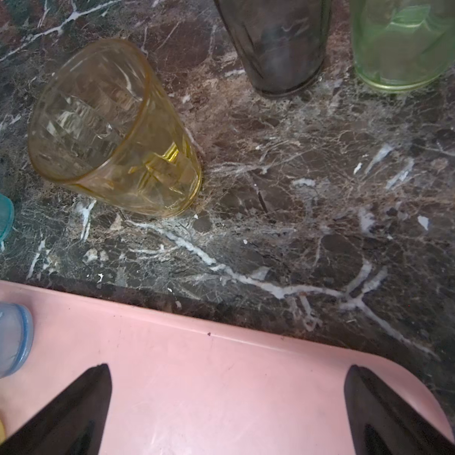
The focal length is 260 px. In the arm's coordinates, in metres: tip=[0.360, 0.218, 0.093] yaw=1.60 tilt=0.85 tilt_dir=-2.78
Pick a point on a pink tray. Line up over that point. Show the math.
Pink tray: at (217, 389)
Going straight down, the gripper lands at: (264, 358)
Error right in the image ≈ -0.032 m
Error up in the image ≈ -0.018 m
Image right, in the arm's axes = (cos(yaw), sin(yaw)) = (cos(1.60), sin(1.60)) = (-0.029, 1.000)
Image up, in the arm's axes = (-sin(yaw), cos(yaw)) = (-1.000, -0.029)
Move = error right * image right + error up * image up = -0.032 * (-0.029, 1.000) + (-0.018) * (-1.000, -0.029) = (0.019, -0.031) m
Goal = tip + move = (0.360, 0.218) + (0.019, -0.031) = (0.379, 0.187) m
Distance to move = sqrt(0.019^2 + (-0.031)^2) = 0.036 m
Lined up to begin with (within 0.02 m)? 0.036 >= 0.02, so no
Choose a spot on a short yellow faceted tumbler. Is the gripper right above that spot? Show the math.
Short yellow faceted tumbler: at (93, 138)
Going straight down, the gripper lands at: (264, 358)
Error right in the image ≈ -0.101 m
Error up in the image ≈ 0.137 m
Image right, in the arm's axes = (cos(yaw), sin(yaw)) = (cos(1.60), sin(1.60)) = (-0.029, 1.000)
Image up, in the arm's axes = (-sin(yaw), cos(yaw)) = (-1.000, -0.029)
Move = error right * image right + error up * image up = -0.101 * (-0.029, 1.000) + 0.137 * (-1.000, -0.029) = (-0.134, -0.105) m
Goal = tip + move = (0.360, 0.218) + (-0.134, -0.105) = (0.226, 0.113) m
Distance to move = sqrt((-0.134)^2 + (-0.105)^2) = 0.170 m
Lined up (within 0.02 m)? 0.170 >= 0.02, so no
